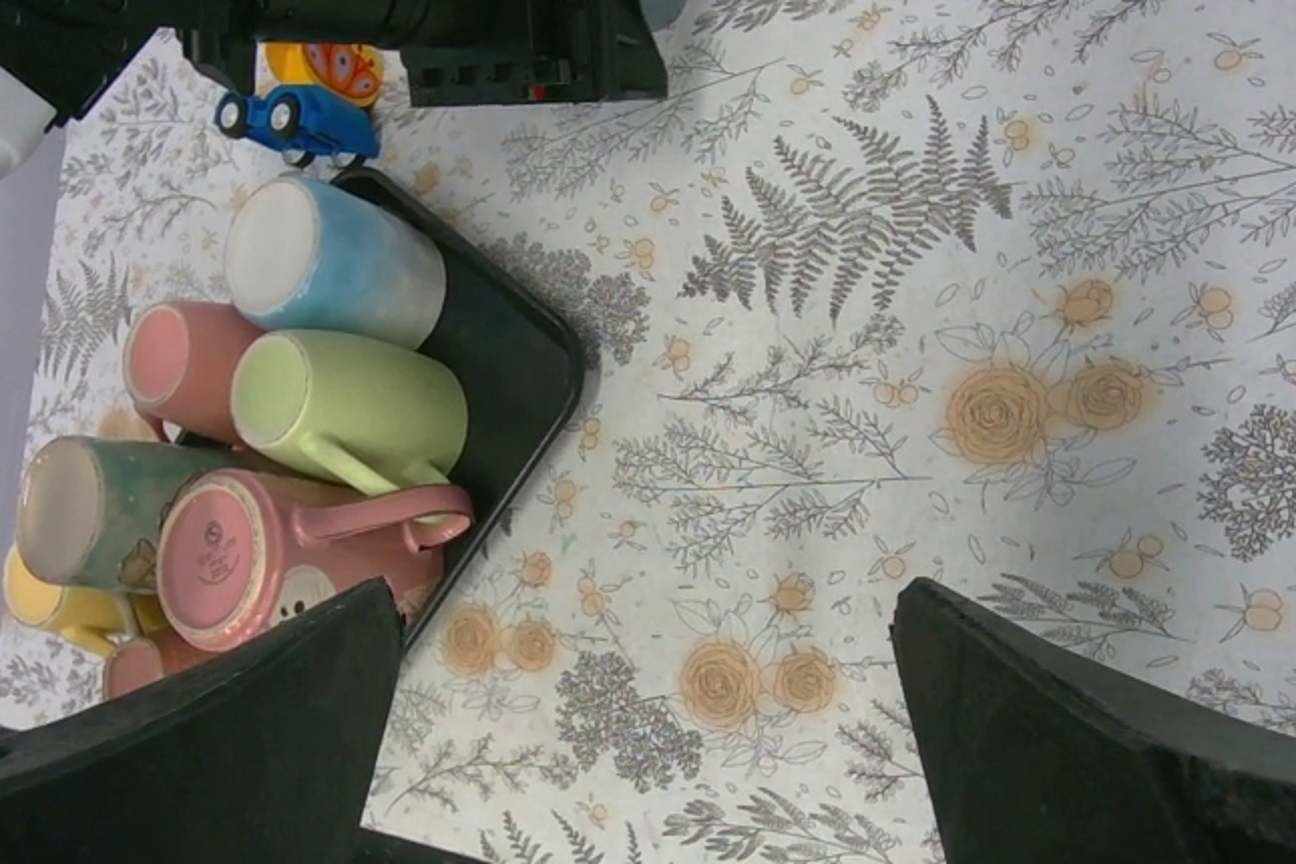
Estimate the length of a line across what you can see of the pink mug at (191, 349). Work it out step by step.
Physical size ≈ 6.7 cm
Endpoints: (187, 428), (195, 302)
Size in pixels = √((195 - 187)² + (428 - 302)²) = 126 px
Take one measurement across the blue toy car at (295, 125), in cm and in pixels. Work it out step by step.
Physical size ≈ 9.1 cm
Endpoints: (223, 134), (369, 116)
Size in pixels = √((369 - 223)² + (134 - 116)²) = 147 px
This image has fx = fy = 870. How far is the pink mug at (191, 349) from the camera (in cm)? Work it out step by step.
Distance from the camera = focal length · physical size / size in pixels = 870 · 6.7 / 126 = 46.3 cm
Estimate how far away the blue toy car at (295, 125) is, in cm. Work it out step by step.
Distance from the camera = focal length · physical size / size in pixels = 870 · 9.1 / 147 = 53.9 cm
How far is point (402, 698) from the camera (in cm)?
49.1
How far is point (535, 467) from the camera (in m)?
0.442
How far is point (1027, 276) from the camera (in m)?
0.365
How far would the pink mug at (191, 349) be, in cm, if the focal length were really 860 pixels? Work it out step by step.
Distance from the camera = focal length · physical size / size in pixels = 860 · 6.7 / 126 = 45.7 cm
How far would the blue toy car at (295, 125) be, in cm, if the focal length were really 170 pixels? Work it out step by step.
Distance from the camera = focal length · physical size / size in pixels = 170 · 9.1 / 147 = 10.5 cm
